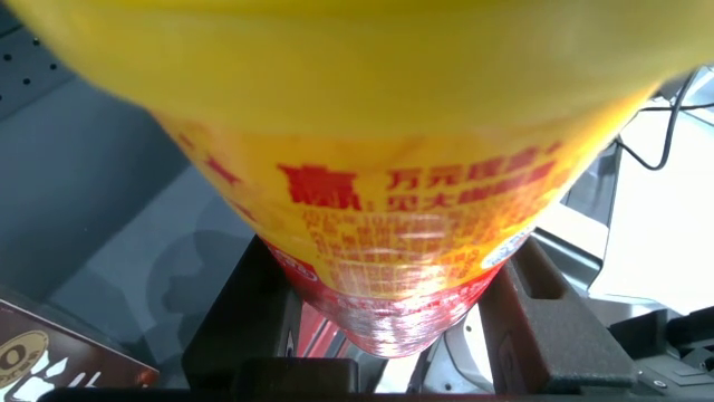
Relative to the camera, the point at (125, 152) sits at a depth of 304 millimetres.
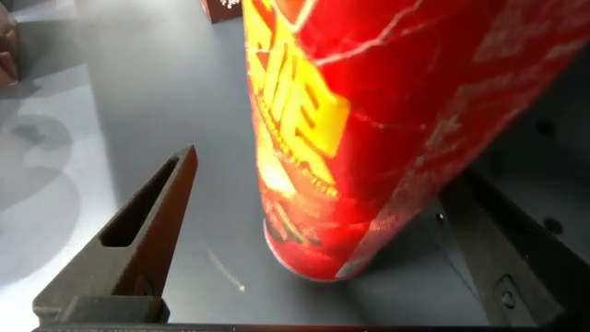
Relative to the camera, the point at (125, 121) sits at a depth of 234 millimetres.
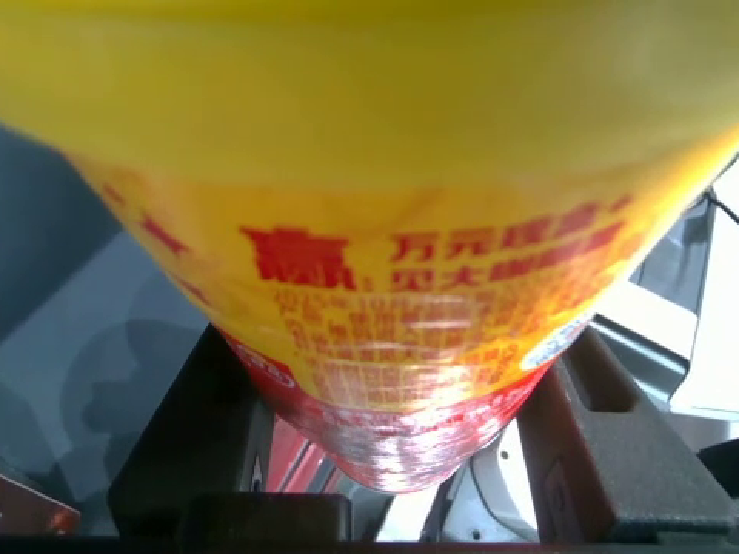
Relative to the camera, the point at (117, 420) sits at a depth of 240 millimetres.
